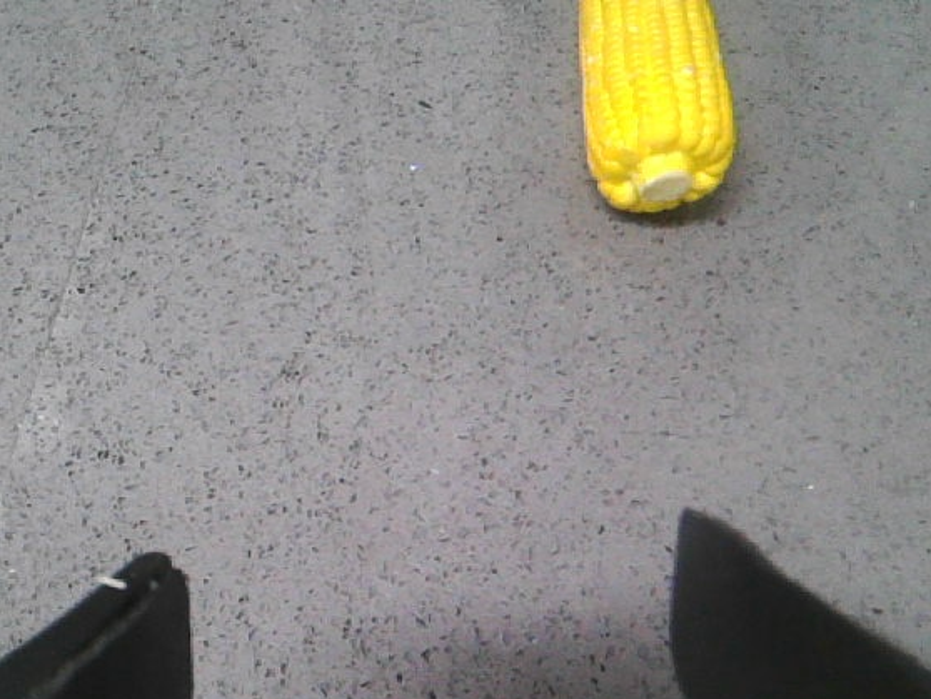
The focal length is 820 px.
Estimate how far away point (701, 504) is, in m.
0.254
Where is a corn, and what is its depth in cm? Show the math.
Position in the image: (661, 134)
Edges: (585, 108), (730, 99)
Size in pixels = sqrt((730 - 585)^2 + (108 - 99)^2) = 145 px
Real size: about 4.9 cm
Depth = focal length * real size / size in pixels = 820 * 4.9 / 145 = 27.7 cm
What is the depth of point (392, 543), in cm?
24.8
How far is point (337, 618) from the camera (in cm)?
23.7
